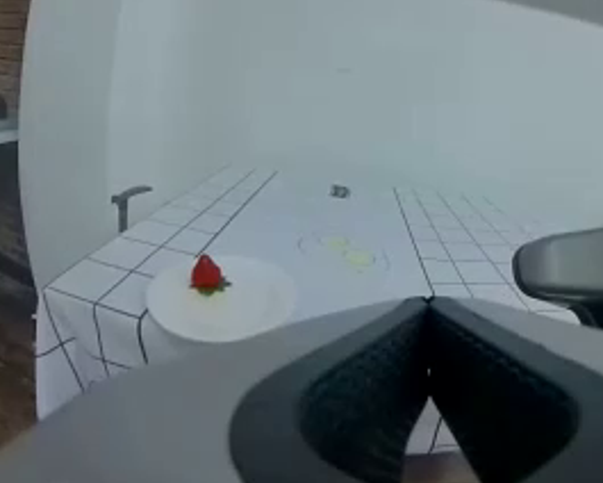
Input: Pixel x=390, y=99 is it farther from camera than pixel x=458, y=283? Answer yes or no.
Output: Yes.
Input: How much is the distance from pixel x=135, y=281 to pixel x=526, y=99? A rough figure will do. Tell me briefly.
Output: Somewhere around 95 centimeters.
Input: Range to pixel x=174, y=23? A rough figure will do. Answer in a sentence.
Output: I'd estimate 91 centimeters.
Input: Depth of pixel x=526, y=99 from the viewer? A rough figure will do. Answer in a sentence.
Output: It's 74 centimeters away.
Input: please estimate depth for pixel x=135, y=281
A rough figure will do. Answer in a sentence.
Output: It's about 41 centimeters away.
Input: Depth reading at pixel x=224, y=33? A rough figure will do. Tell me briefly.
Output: Depth: 88 centimeters.
